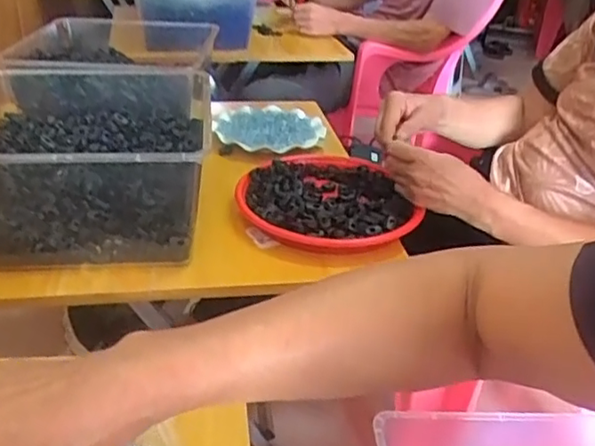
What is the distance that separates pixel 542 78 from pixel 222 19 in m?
0.811

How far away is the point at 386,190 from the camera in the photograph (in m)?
0.828

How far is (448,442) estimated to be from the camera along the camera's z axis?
0.833 m

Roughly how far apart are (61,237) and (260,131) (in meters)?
0.414

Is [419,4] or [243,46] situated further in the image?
[419,4]

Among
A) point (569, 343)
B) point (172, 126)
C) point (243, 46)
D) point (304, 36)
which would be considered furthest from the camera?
point (304, 36)

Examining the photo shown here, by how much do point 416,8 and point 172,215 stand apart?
1.384m

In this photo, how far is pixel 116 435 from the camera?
297 millimetres

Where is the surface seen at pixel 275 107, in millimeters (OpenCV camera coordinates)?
(-40, -208, 1089)

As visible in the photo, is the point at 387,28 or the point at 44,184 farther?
the point at 387,28

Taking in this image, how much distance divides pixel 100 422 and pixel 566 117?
2.479 ft

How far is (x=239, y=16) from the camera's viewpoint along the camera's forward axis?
4.821 ft

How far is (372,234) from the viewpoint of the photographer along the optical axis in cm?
71.2

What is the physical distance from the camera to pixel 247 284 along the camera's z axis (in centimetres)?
65.8

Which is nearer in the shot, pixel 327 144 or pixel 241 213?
pixel 241 213

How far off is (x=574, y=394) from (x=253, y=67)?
53.90 inches

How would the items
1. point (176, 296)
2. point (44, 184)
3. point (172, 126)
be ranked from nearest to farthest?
point (176, 296), point (44, 184), point (172, 126)

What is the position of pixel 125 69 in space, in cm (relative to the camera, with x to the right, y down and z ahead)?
(-25.9, -23.1, 89.9)

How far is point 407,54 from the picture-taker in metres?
1.651

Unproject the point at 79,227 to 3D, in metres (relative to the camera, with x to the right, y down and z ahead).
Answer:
(-0.257, 0.006, 0.702)

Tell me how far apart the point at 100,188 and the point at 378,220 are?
34.3cm

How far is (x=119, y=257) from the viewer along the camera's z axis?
0.665 meters

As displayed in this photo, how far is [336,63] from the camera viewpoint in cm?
160.0
